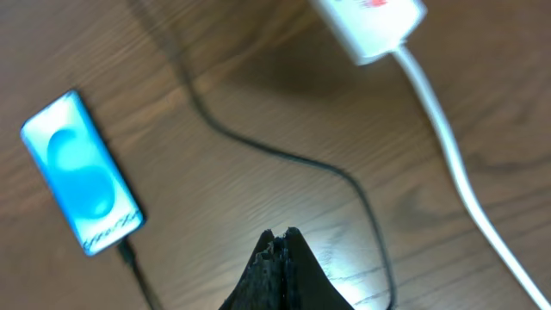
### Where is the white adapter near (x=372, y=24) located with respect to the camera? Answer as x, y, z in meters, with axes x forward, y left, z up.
(0.233, -0.083, 0.108)

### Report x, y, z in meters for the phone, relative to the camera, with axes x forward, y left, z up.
(0.283, 0.217, 0.017)

